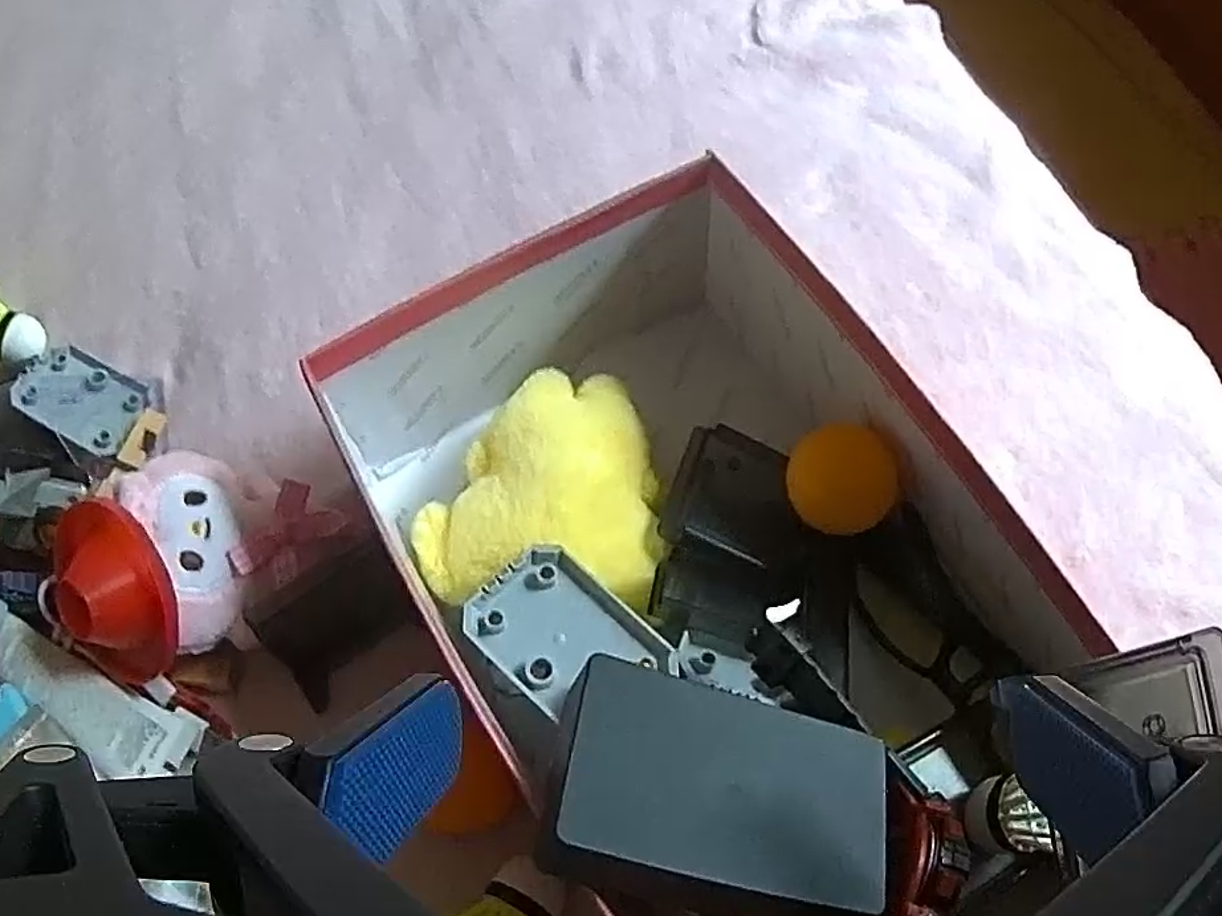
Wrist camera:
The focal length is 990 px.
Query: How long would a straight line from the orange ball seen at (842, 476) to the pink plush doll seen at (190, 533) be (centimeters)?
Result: Best guess: 23.4 cm.
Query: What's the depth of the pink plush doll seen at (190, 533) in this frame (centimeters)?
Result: The camera is 31.2 cm from the pink plush doll seen at (190, 533).
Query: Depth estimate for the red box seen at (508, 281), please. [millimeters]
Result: Somewhere near 339 mm.
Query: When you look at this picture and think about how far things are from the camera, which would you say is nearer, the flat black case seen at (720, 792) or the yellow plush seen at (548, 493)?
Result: That's the flat black case.
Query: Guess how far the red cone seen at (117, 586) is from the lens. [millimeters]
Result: 291 mm, roughly.
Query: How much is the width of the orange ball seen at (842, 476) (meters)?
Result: 0.042 m, roughly.
